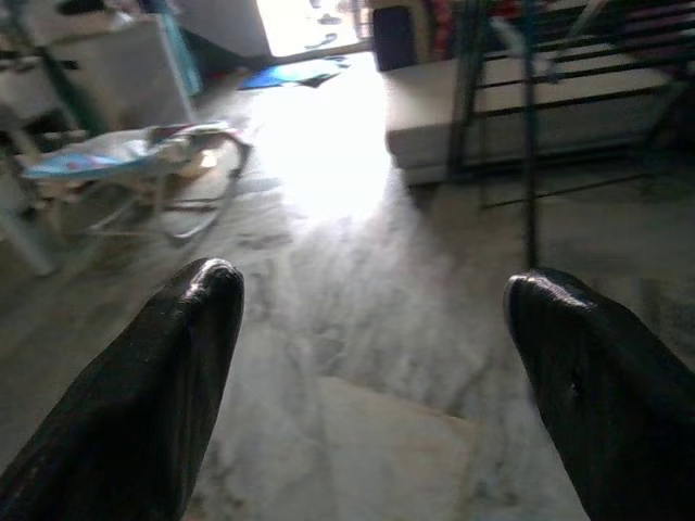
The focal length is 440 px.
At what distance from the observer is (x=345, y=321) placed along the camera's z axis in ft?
3.19

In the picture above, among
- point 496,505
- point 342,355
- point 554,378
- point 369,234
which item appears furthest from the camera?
point 369,234

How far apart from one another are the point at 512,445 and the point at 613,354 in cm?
75.7

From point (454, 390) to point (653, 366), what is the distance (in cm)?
80.1

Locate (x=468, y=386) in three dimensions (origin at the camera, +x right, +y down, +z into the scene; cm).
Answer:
(21.8, 23.4, 81.3)

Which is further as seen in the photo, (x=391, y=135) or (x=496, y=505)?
(x=391, y=135)

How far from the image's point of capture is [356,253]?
3.762ft

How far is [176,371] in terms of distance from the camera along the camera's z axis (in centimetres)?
6.4

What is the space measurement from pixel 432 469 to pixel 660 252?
2.325 feet

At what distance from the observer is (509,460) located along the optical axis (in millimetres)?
707

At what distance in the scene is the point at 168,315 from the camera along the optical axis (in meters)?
0.07

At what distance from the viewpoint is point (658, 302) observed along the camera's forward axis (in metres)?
0.88

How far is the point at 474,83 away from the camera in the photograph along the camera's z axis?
38.25 inches

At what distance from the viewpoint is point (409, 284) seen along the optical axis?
40.46 inches

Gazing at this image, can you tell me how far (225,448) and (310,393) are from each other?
0.590 feet

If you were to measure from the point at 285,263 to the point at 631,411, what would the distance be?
3.677 feet

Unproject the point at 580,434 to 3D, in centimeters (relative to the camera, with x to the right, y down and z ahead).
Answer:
(3.8, 2.9, 7.3)

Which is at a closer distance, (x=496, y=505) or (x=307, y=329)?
(x=496, y=505)

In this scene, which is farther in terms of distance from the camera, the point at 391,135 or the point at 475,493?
the point at 391,135

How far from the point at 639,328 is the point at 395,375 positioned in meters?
0.81

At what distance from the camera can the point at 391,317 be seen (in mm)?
960

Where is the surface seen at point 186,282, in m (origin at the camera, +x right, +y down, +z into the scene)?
(-0.031, 0.004, 0.083)

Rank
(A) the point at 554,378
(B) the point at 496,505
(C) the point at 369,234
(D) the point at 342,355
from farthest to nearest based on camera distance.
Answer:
(C) the point at 369,234 > (D) the point at 342,355 > (B) the point at 496,505 > (A) the point at 554,378
